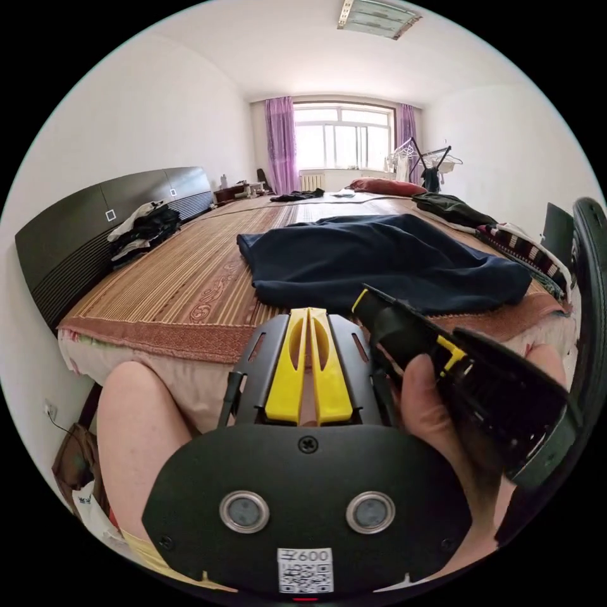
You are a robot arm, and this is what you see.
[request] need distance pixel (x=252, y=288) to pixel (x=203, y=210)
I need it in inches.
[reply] 94.6in
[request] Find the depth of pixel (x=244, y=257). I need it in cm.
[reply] 49.4cm
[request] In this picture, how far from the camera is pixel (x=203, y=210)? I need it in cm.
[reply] 197.0cm
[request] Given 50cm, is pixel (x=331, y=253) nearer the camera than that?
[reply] Yes
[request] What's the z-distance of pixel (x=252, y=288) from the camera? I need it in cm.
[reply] 36.8cm
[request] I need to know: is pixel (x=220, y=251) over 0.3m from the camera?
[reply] Yes
